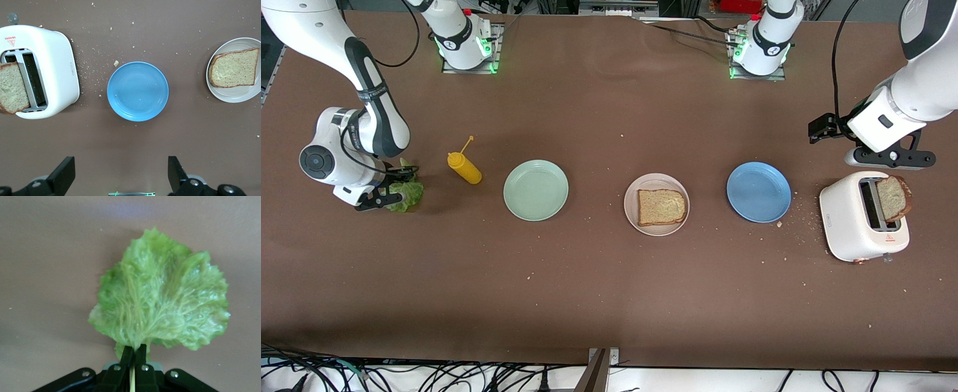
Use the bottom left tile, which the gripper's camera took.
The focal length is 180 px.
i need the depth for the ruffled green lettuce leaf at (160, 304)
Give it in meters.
~0.140 meters
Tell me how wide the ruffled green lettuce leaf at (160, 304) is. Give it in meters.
~0.102 meters
